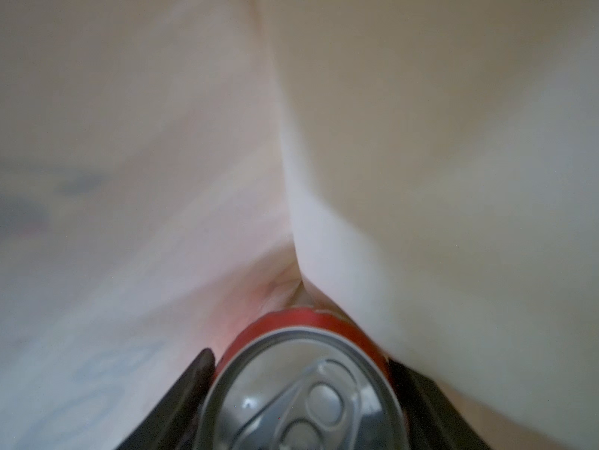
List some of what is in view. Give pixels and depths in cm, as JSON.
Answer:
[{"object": "can", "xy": [303, 393], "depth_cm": 6.9}]

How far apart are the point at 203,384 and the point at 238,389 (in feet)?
0.038

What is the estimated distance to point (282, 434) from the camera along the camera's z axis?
0.066 metres

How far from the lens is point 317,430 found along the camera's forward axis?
2.61 inches

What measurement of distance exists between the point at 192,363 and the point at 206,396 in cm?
1.0

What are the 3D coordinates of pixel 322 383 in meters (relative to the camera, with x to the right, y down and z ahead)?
(0.006, 0.040, 0.069)

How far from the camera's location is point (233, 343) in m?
0.080

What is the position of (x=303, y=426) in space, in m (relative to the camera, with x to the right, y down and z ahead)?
(0.001, 0.049, 0.067)

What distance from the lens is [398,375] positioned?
0.080m

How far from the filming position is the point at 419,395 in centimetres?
6.9

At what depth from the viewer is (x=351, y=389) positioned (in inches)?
2.74

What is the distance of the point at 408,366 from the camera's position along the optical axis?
8.2 centimetres

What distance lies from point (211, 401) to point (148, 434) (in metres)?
0.015

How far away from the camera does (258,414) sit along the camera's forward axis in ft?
0.226
